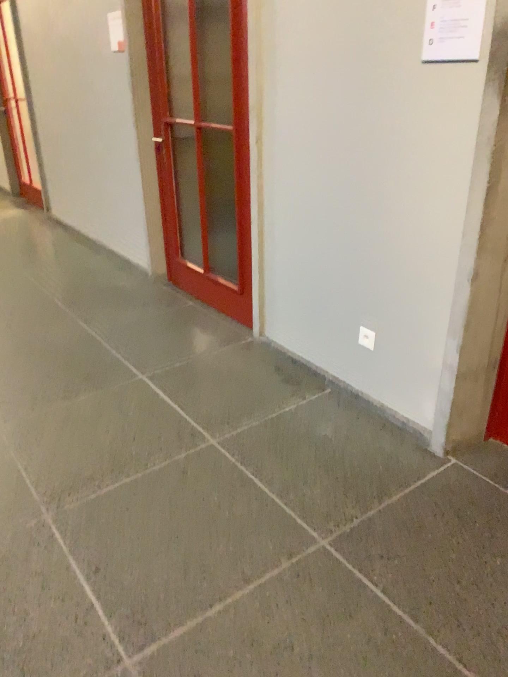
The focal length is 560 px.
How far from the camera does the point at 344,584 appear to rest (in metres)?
1.68

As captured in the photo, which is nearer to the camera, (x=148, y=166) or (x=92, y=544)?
(x=92, y=544)

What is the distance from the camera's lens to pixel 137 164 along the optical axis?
12.3 ft

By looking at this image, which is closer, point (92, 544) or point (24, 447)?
point (92, 544)

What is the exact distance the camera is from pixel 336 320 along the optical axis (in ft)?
8.43

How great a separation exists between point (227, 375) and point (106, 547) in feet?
3.83

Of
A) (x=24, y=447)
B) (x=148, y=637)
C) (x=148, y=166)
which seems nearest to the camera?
(x=148, y=637)

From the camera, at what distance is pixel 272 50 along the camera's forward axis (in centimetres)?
242

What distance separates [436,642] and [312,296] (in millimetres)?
1537

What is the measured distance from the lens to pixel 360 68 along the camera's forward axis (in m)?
2.07

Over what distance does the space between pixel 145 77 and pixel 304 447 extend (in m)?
2.50

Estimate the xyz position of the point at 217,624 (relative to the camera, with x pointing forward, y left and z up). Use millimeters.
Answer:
(1573, 101, -823)

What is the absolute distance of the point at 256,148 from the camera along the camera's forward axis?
266 cm

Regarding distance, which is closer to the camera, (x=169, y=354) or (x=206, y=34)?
(x=169, y=354)

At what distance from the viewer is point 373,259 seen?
2.27 m

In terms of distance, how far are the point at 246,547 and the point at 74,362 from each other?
5.18 feet

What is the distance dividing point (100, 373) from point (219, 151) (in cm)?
186

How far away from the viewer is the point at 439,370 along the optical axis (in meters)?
2.10

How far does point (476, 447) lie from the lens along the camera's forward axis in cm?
224

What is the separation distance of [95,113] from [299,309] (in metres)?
2.53

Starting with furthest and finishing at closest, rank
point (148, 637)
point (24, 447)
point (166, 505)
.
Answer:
1. point (24, 447)
2. point (166, 505)
3. point (148, 637)

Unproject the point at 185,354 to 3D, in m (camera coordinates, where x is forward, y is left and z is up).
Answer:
(3.04, 0.37, -0.13)

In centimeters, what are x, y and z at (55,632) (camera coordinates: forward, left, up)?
(156, 55, -84)
